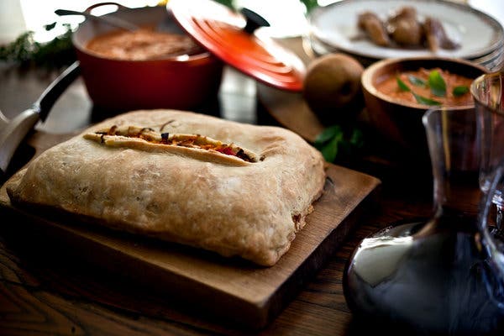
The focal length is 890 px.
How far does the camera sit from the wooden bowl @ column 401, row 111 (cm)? 97.6 cm or so.
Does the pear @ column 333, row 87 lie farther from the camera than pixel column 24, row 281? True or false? true
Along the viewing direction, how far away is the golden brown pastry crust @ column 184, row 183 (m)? The depth is 0.860 m.
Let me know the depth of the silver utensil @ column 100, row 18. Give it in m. Its depth is about 1.179 m.
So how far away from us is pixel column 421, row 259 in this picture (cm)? Maybe 78.6 cm.
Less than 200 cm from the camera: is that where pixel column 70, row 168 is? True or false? true
